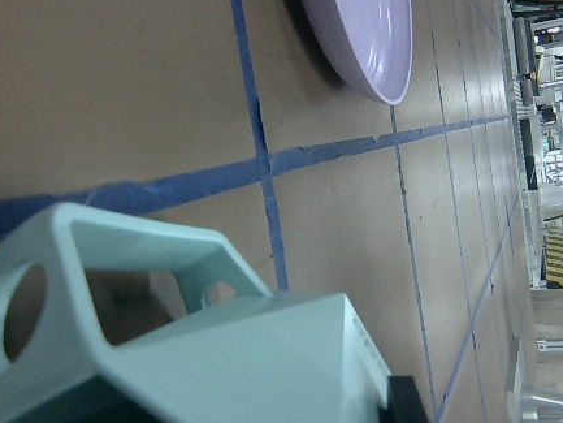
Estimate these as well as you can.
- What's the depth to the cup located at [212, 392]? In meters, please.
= 0.108
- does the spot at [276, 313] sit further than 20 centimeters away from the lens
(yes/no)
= No
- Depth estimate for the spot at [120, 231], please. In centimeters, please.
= 14.5
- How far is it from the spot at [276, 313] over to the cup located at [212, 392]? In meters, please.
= 0.040
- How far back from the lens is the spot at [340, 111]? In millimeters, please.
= 362
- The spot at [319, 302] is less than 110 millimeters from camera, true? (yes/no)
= No
